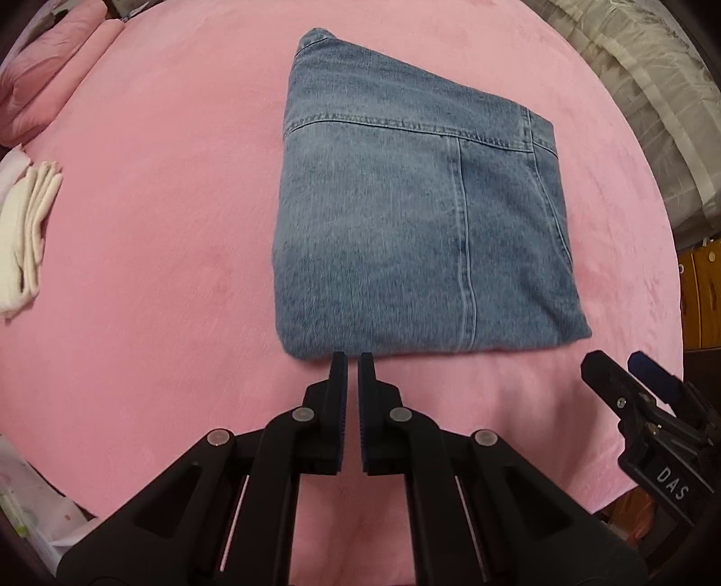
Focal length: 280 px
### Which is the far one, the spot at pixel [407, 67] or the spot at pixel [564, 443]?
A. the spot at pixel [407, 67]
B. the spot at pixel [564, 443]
A.

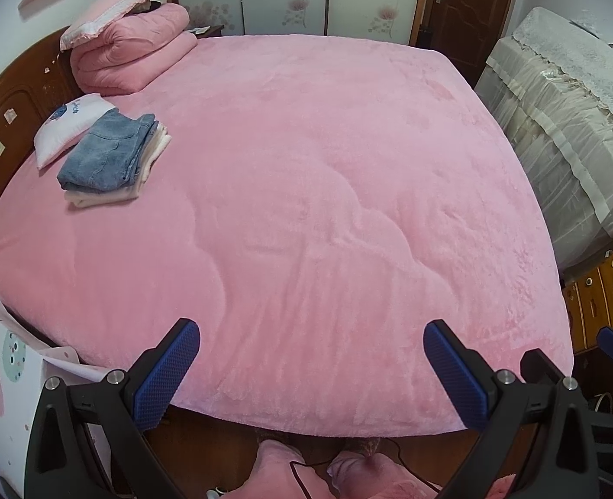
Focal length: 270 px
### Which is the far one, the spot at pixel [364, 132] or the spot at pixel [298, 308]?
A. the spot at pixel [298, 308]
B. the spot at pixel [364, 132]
B.

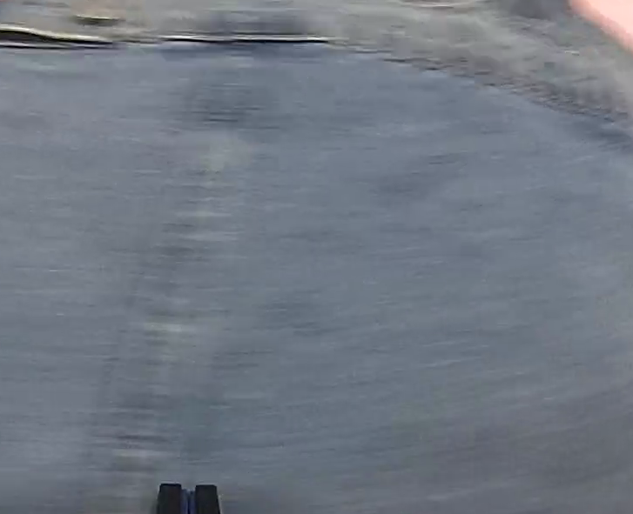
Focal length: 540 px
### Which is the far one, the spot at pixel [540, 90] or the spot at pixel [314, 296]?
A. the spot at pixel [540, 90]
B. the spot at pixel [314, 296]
A.

